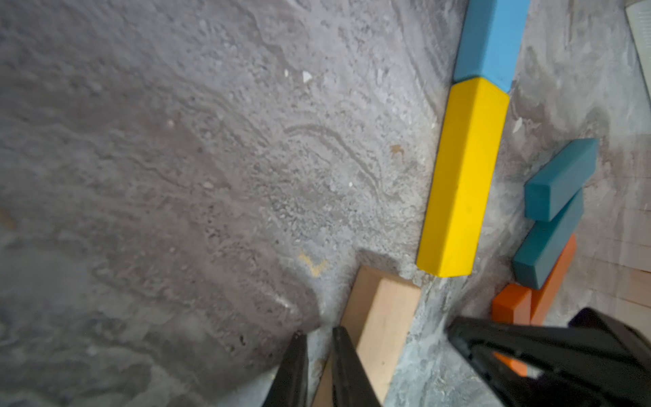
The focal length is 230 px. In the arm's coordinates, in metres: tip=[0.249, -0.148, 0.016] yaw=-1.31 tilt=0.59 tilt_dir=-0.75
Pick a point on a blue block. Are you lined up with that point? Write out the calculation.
Blue block: at (496, 19)
Where the gripper would land: (315, 331)
Gap right in the image: about 0.082 m
Gap up in the image: about 0.125 m
Image right, in the arm's axes = (cos(yaw), sin(yaw)) = (cos(-1.31), sin(-1.31)) = (0.258, -0.966)
Image up, in the arm's axes = (-sin(yaw), cos(yaw)) = (0.966, 0.258)
Move = gap right * image right + gap up * image up = 0.082 * (0.258, -0.966) + 0.125 * (0.966, 0.258) = (0.142, -0.047) m
Target = tip + move = (0.249, -0.148) + (0.142, -0.047) = (0.391, -0.195) m
Length of the move = sqrt(0.142^2 + (-0.047)^2) = 0.150 m
Lined up (within 0.02 m)? 0.150 >= 0.02, so no
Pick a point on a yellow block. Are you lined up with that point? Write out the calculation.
Yellow block: at (478, 103)
Where the gripper would land: (315, 331)
Gap right in the image: about 0.075 m
Gap up in the image: about 0.092 m
Image right, in the arm's axes = (cos(yaw), sin(yaw)) = (cos(-1.31), sin(-1.31)) = (0.258, -0.966)
Image up, in the arm's axes = (-sin(yaw), cos(yaw)) = (0.966, 0.258)
Move = gap right * image right + gap up * image up = 0.075 * (0.258, -0.966) + 0.092 * (0.966, 0.258) = (0.108, -0.049) m
Target = tip + move = (0.249, -0.148) + (0.108, -0.049) = (0.357, -0.197) m
Length of the move = sqrt(0.108^2 + (-0.049)^2) = 0.119 m
Lined up (within 0.02 m)? 0.119 >= 0.02, so no
